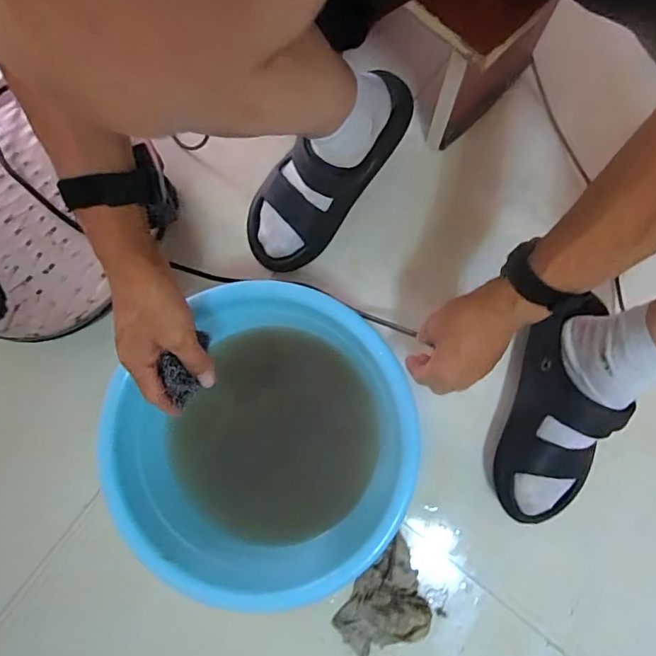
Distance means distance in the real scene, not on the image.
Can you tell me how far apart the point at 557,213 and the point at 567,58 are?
0.671 ft

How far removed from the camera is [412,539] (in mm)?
603

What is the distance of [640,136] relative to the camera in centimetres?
29.6

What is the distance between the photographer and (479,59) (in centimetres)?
43.3

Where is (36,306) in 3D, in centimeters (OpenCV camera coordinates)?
(-33.1, -2.4, 54.1)

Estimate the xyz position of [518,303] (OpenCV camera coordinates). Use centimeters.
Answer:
(16.0, -2.0, 39.2)

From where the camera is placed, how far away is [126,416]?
50.7 cm

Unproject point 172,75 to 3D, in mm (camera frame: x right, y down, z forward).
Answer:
(-64, -104, 198)

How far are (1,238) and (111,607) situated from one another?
0.470 metres

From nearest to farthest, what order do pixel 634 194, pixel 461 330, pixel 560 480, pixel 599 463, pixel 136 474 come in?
pixel 634 194 → pixel 461 330 → pixel 136 474 → pixel 560 480 → pixel 599 463

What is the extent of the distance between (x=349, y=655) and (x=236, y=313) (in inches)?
17.59

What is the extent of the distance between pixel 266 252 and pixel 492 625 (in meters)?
0.556

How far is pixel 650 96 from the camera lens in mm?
593

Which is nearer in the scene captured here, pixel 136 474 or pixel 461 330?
pixel 461 330

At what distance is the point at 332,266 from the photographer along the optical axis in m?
0.635

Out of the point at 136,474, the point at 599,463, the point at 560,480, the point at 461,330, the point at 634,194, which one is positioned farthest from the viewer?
the point at 599,463

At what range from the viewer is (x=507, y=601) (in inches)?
23.05

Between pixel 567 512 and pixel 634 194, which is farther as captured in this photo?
pixel 567 512

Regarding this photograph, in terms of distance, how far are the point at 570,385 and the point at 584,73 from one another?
42.8 cm

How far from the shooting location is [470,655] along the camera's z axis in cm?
57.2

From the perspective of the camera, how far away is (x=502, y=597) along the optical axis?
58.7cm

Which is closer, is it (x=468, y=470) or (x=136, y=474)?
(x=136, y=474)

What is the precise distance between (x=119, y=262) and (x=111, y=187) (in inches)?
2.10
